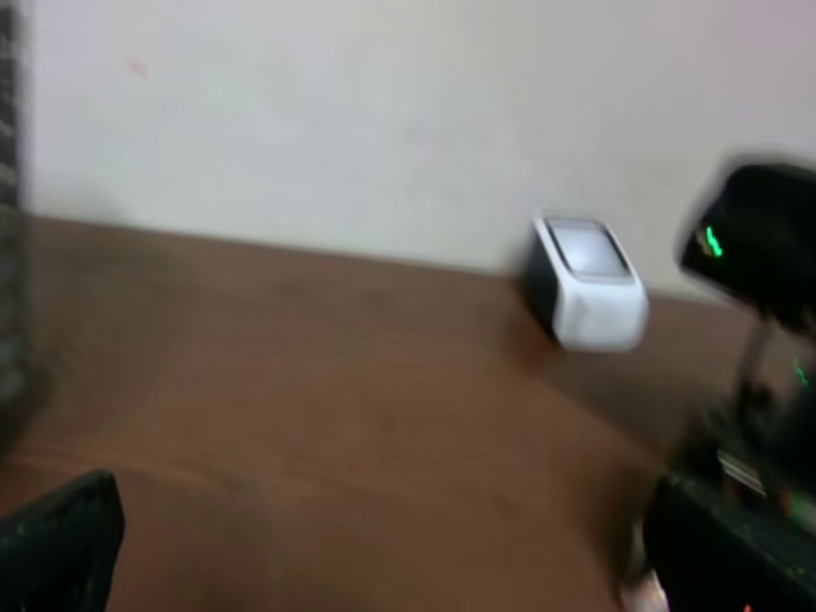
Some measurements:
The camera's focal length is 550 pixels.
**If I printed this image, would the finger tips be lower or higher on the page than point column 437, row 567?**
higher

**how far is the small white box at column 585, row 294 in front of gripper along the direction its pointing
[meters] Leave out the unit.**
0.381

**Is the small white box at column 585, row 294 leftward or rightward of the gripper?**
right

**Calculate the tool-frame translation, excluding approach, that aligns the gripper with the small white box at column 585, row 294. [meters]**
0.184 to the right, 0.137 down

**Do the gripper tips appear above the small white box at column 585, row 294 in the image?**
no

